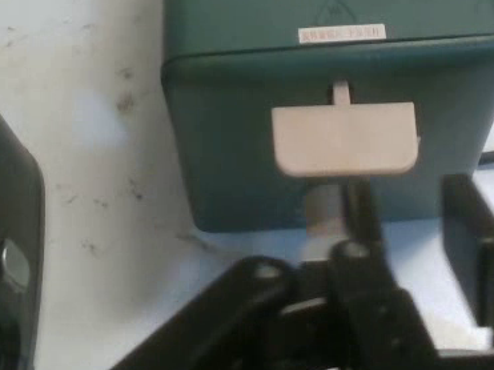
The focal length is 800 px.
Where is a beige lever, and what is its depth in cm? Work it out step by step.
Location: (341, 139)
Edge pixels: (273, 129), (416, 129)
Size in the image = 416 - 273 = 143 px
Physical size ≈ 5.0 cm
Depth = focal length × physical size / size in the image = 800 × 5.0 / 143 = 28.0 cm
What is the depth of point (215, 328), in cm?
12.0
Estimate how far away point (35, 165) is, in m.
0.421
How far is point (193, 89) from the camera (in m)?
0.287
